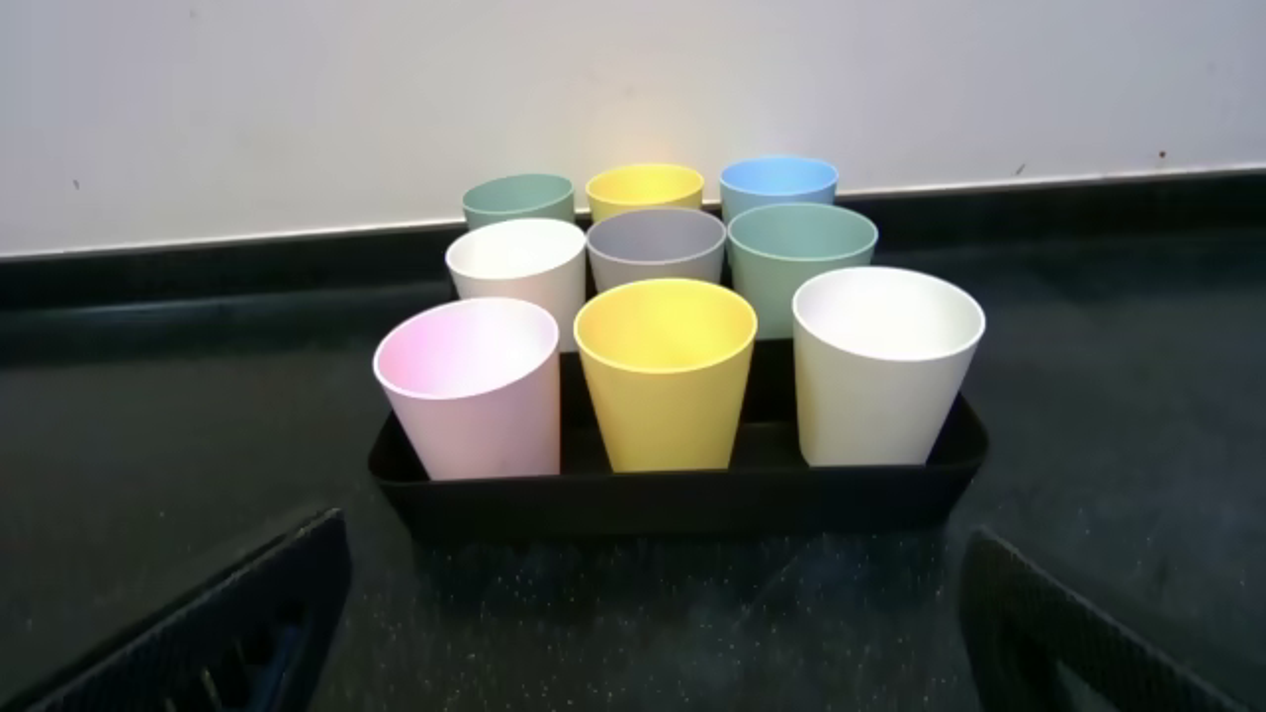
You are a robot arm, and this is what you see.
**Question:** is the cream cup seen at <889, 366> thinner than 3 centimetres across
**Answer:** No

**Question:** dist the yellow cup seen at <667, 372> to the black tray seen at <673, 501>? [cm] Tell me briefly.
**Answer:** Best guess: 6.2 centimetres.

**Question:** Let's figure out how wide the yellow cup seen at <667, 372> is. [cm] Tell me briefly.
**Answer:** Roughly 6.4 centimetres.

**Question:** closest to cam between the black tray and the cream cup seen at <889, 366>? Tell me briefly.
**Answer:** Closer: the cream cup

